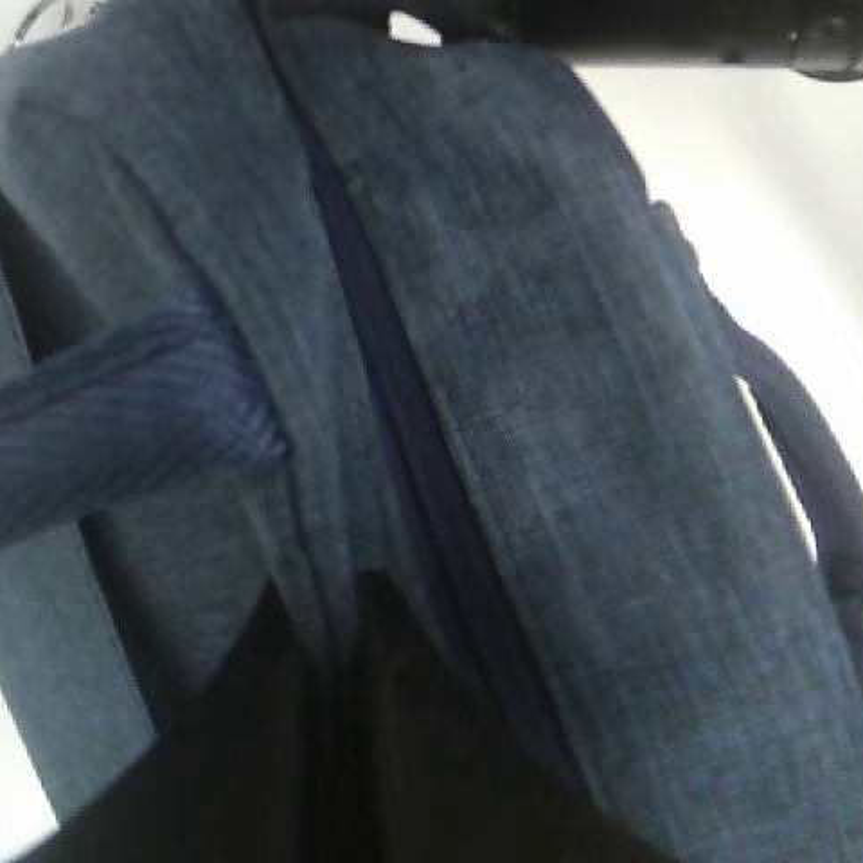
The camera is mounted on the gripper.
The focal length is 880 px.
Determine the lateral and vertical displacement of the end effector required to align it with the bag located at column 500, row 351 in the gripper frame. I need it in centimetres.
right 2.0 cm; up 4.0 cm

